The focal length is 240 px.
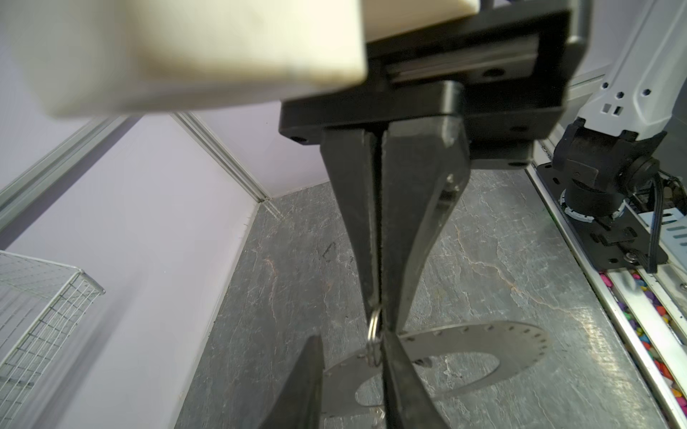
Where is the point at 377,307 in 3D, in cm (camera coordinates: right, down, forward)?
(1.3, 3.7, 10.1)

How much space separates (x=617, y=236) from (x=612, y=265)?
4.0 cm

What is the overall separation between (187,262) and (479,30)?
0.697m

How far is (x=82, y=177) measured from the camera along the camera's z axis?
447 millimetres

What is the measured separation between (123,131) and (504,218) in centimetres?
79.0

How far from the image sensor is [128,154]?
523 mm

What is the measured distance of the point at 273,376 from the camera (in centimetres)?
43.3

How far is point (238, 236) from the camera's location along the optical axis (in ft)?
2.434

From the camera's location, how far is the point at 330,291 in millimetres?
487

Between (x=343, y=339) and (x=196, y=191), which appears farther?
(x=196, y=191)

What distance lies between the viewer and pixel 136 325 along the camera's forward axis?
475 millimetres

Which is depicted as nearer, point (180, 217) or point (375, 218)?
point (375, 218)

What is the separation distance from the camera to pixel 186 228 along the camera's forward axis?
607mm

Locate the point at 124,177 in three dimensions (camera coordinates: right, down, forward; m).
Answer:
(-0.469, -0.068, 0.508)

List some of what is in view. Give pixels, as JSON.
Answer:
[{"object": "key ring", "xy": [373, 333]}]

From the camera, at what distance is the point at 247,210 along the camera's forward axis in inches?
31.64

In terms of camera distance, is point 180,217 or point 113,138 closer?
point 113,138

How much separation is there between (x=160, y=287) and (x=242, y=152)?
39.7cm
